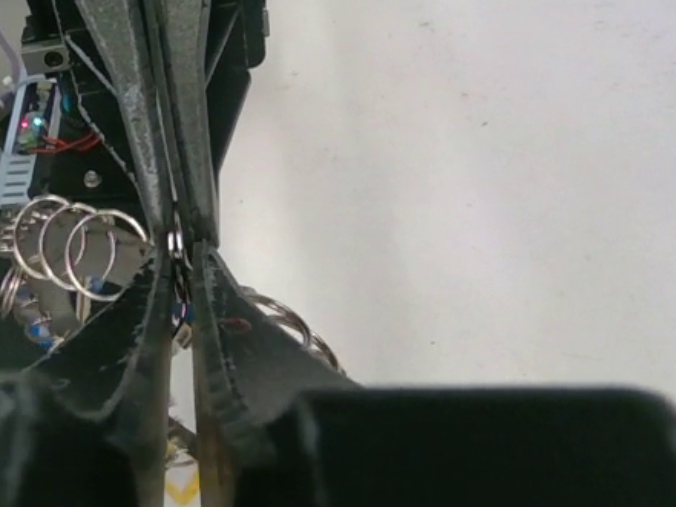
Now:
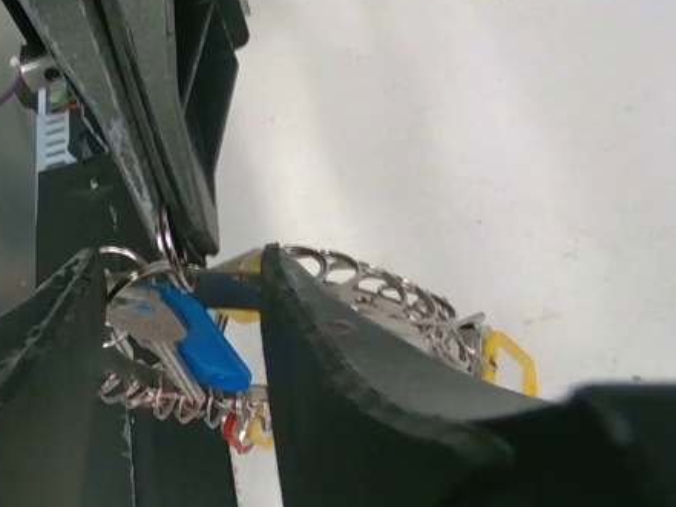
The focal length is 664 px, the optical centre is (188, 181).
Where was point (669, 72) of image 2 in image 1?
[627, 229]
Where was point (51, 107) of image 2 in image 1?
[18, 148]
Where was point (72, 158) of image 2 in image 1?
[29, 201]
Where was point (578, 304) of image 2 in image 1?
hidden
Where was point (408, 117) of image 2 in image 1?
[375, 225]
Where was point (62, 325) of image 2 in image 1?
on the gripper
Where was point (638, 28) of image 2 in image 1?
[602, 182]
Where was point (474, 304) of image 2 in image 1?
hidden
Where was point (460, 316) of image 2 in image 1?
hidden
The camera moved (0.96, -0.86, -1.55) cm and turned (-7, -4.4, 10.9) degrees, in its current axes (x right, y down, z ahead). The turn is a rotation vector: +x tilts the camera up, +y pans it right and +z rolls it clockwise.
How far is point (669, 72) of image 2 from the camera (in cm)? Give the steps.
Match in image 1: (627, 229)
Lens distortion: small
With the camera's turn undone = (627, 229) rotated by (7, 4.4, -10.9) degrees = (701, 54)
Disparity in x = 701 - 669 = 32 px
Pixels from centre = 701 - 188 = 513 px
Depth = (focal length * move right - pixels from centre * move ahead) / disparity = (664 * 0.96 - 513 * (-1.55)) / 32 = (637.44 - (-795.15)) / 32 = 1432.59 / 32 = 44.8 cm
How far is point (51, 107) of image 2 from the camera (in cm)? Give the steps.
Match in image 1: (18, 148)
Lens distortion: small
With the camera's turn undone = (18, 148) rotated by (7, 4.4, -10.9) degrees = (59, 95)
Disparity in y = 95 - 107 = -12 px
Pixels from centre = 95 - 181 = -86 px
Depth = (focal length * move down - pixels from centre * move ahead) / disparity = (664 * (-0.86) - (-86) * (-1.55)) / (-12) = (-571.04 - 133.3) / (-12) = -704.34 / (-12) = 58.7 cm
